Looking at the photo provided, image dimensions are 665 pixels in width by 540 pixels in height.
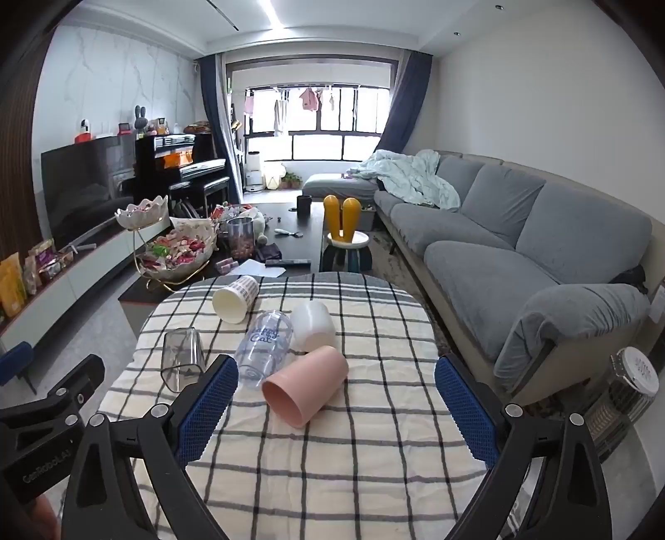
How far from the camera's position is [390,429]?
0.301 metres

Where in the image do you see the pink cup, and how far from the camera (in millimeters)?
(306, 384), 293 millimeters

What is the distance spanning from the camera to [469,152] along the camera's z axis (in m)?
2.167

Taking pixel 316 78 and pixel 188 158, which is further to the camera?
pixel 316 78

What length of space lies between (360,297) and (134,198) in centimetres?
268.9

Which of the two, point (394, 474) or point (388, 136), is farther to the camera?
point (388, 136)

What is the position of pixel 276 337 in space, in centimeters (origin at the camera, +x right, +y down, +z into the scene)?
(-8.8, 7.6, 36.4)

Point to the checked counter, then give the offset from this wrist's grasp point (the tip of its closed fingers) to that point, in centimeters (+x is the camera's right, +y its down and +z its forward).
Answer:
(374, 449), offset (4.8, 17.1, 14.7)

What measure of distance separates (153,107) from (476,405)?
337.8 cm

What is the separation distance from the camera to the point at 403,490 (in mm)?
222

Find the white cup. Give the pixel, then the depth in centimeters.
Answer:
(313,324), 40.6 centimeters

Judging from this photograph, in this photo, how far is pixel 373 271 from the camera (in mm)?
1763

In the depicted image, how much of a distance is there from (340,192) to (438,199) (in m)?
1.036

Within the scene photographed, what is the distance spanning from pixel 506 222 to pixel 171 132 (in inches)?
136.38

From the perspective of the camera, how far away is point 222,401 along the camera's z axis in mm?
94

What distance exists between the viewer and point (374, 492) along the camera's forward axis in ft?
0.730

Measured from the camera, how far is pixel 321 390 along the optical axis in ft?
0.997

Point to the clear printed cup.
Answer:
(263,347)

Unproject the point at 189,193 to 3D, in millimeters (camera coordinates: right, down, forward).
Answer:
(-1608, -1014, 2344)

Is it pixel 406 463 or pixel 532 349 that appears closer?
pixel 406 463

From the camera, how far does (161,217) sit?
2.230 feet
